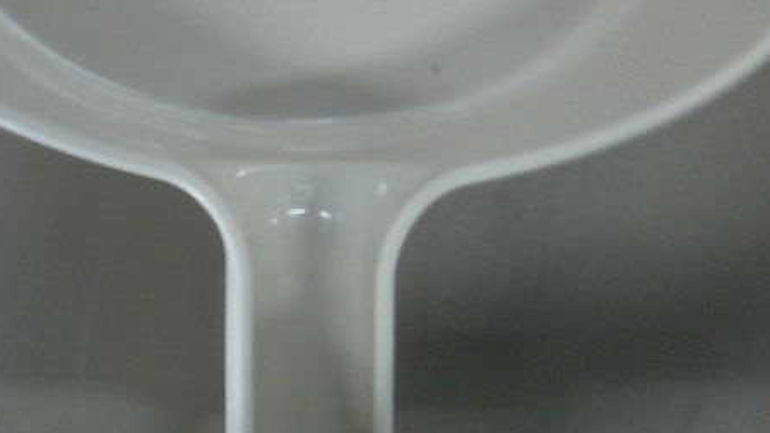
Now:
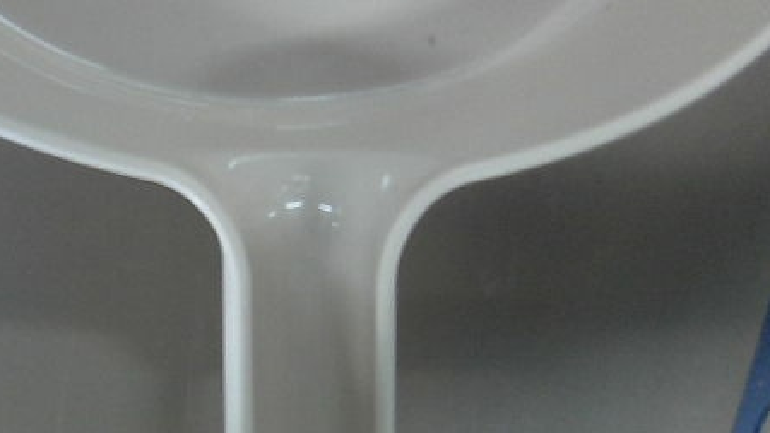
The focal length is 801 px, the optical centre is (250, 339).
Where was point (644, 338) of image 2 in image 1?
[690, 272]
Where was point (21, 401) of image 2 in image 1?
[43, 338]
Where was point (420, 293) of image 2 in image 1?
[456, 222]
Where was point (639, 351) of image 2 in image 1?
[685, 287]
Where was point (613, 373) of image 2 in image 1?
[659, 311]
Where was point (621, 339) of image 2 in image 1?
[667, 273]
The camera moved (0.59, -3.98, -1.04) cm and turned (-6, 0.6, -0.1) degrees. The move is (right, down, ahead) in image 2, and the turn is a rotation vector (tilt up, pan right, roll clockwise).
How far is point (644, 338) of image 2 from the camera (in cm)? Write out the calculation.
Same point in image 1: (690, 272)
Lens distortion: small
Without the rotation = (690, 272) rotated by (6, -0.6, 0.1) degrees = (686, 188)
Shift in y = 188 - 338 = -150 px
Pixels from centre = 188 - 339 = -151 px
Depth = (focal length * move down - pixels from centre * move ahead) / shift = (801 * (-3.98) - (-151) * (-1.04)) / (-150) = (-3187.98 - 157.04) / (-150) = -3345.02 / (-150) = 22.3 cm
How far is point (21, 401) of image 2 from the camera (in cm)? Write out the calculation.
Same point in image 1: (43, 338)
Lens distortion: small
Without the rotation = (43, 338) rotated by (6, -0.6, 0.1) degrees = (33, 253)
Shift in y = 253 - 401 = -148 px
Pixels from centre = 253 - 339 = -86 px
Depth = (focal length * move down - pixels from centre * move ahead) / shift = (801 * (-3.98) - (-86) * (-1.04)) / (-148) = (-3187.98 - 89.44) / (-148) = -3277.42 / (-148) = 22.1 cm
